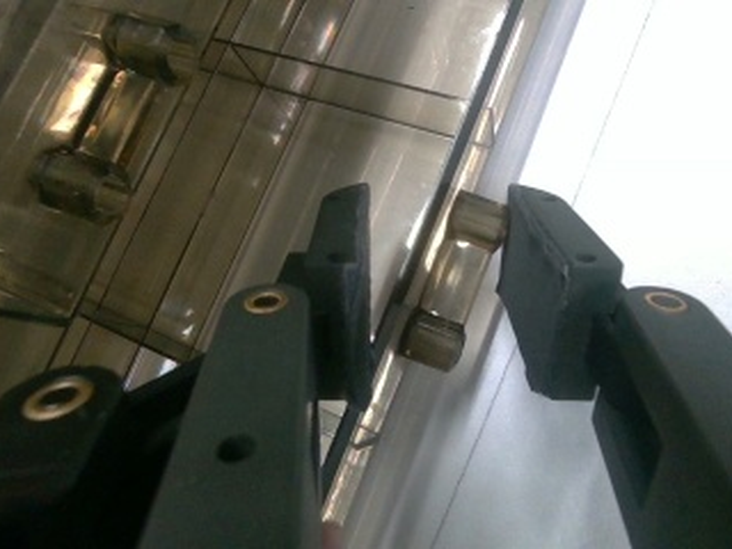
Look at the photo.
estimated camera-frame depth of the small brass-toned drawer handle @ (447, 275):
97 mm
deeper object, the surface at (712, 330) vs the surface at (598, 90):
the surface at (598, 90)
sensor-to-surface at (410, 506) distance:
102 mm
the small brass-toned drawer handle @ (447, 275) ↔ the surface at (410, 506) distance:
49 mm
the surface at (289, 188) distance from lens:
124 mm
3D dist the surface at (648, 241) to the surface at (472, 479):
64 mm
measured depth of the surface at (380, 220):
115 mm
